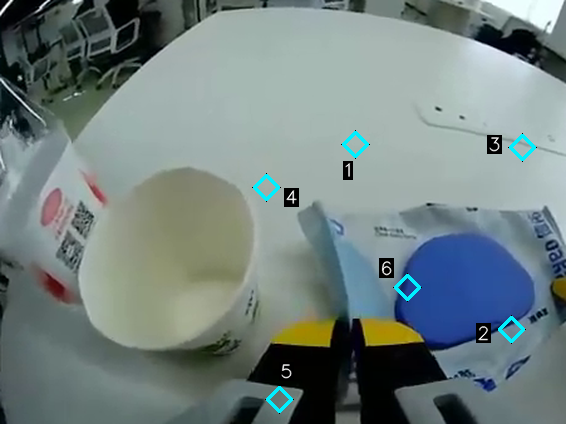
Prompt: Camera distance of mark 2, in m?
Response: around 0.109 metres

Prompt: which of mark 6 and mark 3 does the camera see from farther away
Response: mark 3

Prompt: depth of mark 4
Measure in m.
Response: around 0.204 metres

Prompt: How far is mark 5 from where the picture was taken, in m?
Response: around 0.059 metres

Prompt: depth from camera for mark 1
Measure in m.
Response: around 0.230 metres

